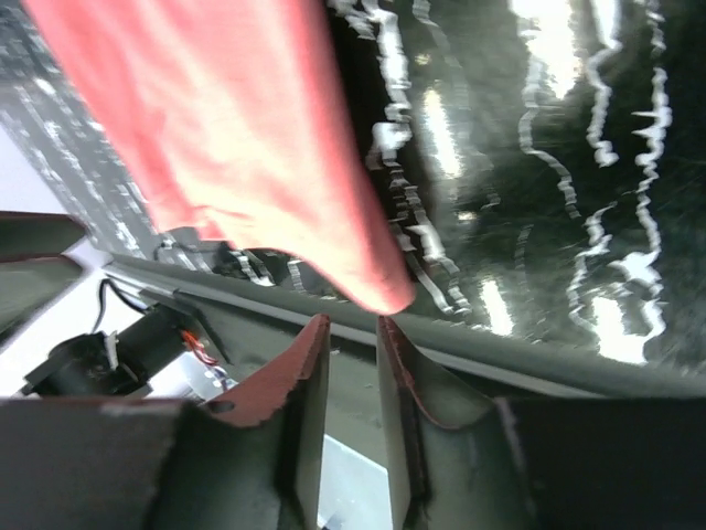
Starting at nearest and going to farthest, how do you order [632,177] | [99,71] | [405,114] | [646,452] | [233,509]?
[646,452] < [233,509] < [632,177] < [405,114] < [99,71]

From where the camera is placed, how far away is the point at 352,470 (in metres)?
0.393

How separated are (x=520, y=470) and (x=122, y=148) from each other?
0.997ft

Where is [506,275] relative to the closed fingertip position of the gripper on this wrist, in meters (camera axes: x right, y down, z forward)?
(0.050, -0.018, -0.009)

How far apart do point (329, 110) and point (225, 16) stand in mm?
46

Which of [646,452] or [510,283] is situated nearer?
[646,452]

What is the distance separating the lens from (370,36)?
0.123m

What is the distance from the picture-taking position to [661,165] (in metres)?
0.093

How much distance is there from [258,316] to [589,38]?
0.963 feet

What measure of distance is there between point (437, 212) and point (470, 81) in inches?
1.78

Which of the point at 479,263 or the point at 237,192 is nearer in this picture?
the point at 479,263

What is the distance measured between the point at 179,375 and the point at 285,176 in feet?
2.451

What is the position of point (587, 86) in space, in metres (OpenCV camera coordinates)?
(0.050, -0.040, 0.093)

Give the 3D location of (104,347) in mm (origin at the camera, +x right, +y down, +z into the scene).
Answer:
(-267, 82, 452)

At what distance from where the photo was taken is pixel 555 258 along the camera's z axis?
4.89 inches

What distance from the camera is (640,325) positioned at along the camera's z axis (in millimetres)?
118

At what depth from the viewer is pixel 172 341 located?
1.607ft

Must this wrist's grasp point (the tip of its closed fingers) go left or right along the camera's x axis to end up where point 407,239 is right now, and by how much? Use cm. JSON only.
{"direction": "right", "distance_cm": 2.1}

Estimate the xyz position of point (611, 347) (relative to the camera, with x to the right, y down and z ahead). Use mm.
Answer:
(76, 23, 129)

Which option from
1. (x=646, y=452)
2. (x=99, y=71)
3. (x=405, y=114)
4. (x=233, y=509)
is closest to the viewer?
(x=646, y=452)

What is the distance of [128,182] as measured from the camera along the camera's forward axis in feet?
1.157

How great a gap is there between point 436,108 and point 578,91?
0.126 feet

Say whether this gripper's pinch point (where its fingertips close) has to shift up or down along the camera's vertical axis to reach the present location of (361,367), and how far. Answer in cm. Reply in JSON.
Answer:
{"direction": "down", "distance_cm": 3.8}

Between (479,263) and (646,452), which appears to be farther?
(479,263)

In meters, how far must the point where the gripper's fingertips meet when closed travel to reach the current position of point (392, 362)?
0.044

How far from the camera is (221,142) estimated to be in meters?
0.183

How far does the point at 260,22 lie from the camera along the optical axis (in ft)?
0.416
